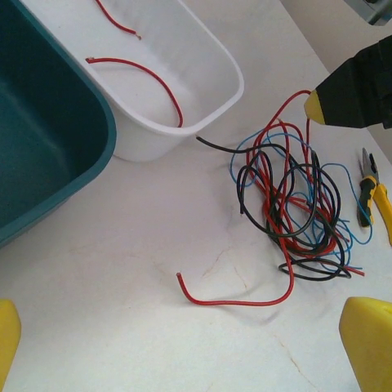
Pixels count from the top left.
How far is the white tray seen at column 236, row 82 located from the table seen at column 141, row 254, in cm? 18.6 cm.
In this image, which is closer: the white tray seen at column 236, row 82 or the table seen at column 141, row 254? The table.
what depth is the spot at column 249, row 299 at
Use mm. 281 mm.
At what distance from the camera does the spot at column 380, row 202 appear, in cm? 47.8 cm.
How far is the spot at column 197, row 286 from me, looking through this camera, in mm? 257 mm.
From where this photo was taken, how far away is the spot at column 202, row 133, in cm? 34.6 cm.
